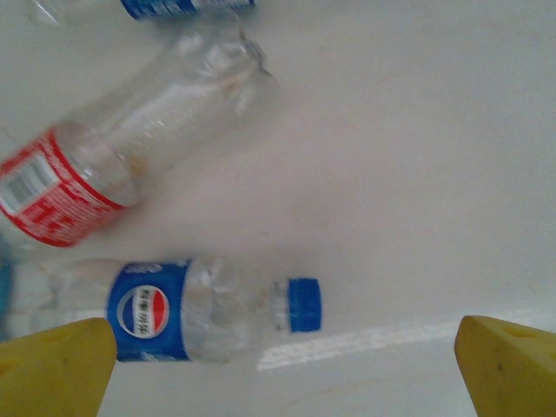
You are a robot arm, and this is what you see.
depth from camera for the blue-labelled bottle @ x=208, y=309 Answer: 17.9 cm.
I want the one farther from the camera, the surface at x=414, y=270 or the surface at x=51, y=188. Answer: The surface at x=414, y=270.
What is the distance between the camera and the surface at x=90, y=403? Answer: 8.5 cm.
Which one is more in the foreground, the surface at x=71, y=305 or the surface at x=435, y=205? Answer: The surface at x=71, y=305.
